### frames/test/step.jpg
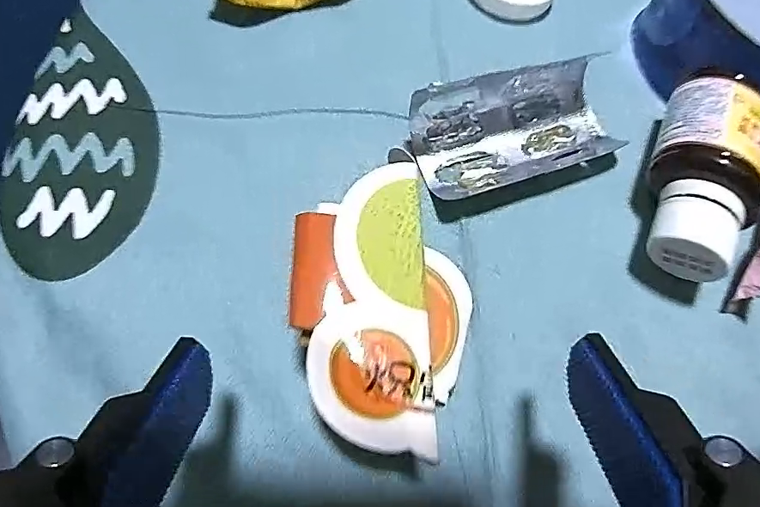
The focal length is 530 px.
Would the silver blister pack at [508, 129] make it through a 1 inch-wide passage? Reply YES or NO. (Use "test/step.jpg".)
NO.
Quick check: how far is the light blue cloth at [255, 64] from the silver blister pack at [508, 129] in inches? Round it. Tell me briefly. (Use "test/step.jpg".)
Approximately 4 inches.
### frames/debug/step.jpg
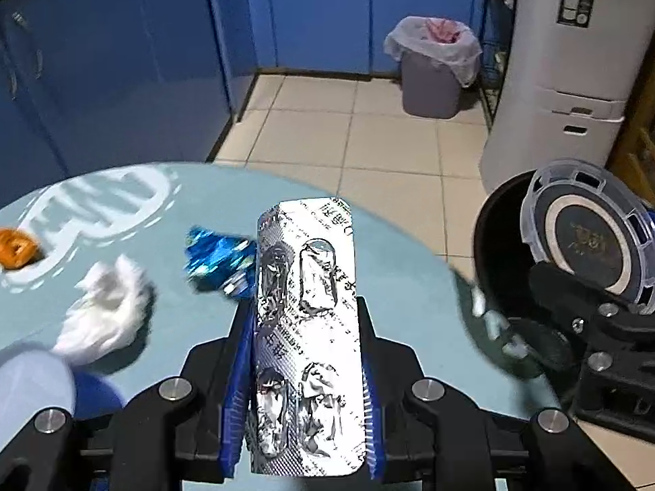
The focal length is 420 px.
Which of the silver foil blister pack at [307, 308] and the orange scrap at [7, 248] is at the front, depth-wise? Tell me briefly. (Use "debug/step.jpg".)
Should be the silver foil blister pack.
